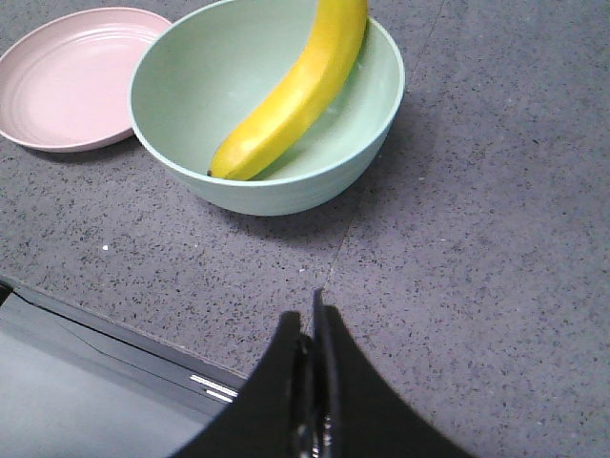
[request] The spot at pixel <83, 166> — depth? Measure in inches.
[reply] 16.7in
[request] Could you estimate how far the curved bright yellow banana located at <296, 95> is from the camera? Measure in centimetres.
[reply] 36.5cm
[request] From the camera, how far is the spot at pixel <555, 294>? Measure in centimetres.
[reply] 33.4cm
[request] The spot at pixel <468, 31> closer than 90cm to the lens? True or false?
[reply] true
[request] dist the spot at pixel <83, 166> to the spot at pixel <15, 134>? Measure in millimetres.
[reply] 69mm
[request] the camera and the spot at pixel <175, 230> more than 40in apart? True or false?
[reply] false
